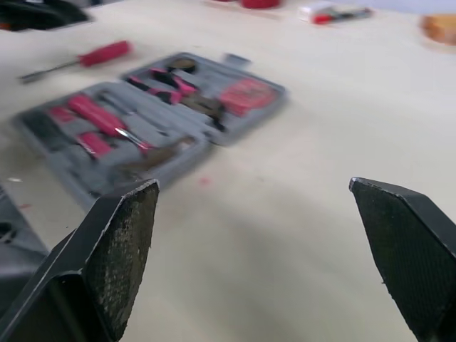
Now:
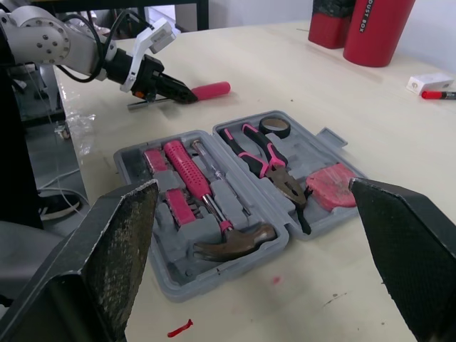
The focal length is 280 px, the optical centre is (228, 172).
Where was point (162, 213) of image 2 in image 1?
[76, 153]
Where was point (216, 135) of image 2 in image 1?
[122, 82]
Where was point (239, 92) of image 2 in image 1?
[141, 48]
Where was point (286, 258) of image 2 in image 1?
[212, 162]
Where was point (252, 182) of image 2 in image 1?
[166, 109]
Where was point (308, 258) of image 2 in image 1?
[233, 158]
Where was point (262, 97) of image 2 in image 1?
[167, 49]
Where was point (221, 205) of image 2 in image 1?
[137, 133]
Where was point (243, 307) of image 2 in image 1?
[178, 211]
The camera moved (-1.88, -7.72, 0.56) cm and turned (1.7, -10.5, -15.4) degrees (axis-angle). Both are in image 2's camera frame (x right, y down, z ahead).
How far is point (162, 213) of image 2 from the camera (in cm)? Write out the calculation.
Same point in image 1: (76, 153)
Lens distortion: small
Corrected for the turn = (76, 153) rotated by (-1.7, 10.5, 15.4) degrees = (145, 132)
Disparity in y = 132 − 213 = -81 px
Pixels from centre = 132 − 172 = -40 px
Depth = (focal length × move down − pixels from centre × move ahead) / disparity = (280 × (-7.72) − (-40) × 0.56) / (-81) = (-2161.6 − (-22.4)) / (-81) = -2139.2 / (-81) = 26.4 cm
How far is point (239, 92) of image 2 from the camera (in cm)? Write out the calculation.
Same point in image 1: (141, 48)
Lens distortion: small
Corrected for the turn = (141, 48) rotated by (-1.7, 10.5, 15.4) degrees = (228, 50)
Disparity in y = 50 − 92 = -42 px
Pixels from centre = 50 − 172 = -122 px
Depth = (focal length × move down − pixels from centre × move ahead) / disparity = (280 × (-7.72) − (-122) × 0.56) / (-42) = (-2161.6 − (-68.32)) / (-42) = -2093.28 / (-42) = 49.8 cm
